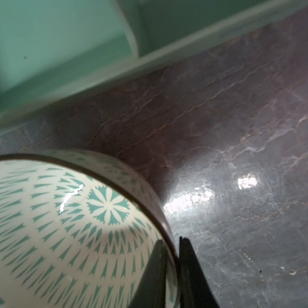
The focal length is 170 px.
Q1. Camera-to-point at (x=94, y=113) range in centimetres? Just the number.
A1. 12.5

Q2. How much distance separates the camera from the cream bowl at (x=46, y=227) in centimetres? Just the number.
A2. 13.2

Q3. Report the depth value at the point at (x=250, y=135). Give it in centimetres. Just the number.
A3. 11.0

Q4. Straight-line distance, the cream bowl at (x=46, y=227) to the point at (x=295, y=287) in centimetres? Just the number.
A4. 21.5

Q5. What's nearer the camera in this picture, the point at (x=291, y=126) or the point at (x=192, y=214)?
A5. point at (x=291, y=126)

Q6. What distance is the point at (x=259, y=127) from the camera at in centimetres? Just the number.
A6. 10.8

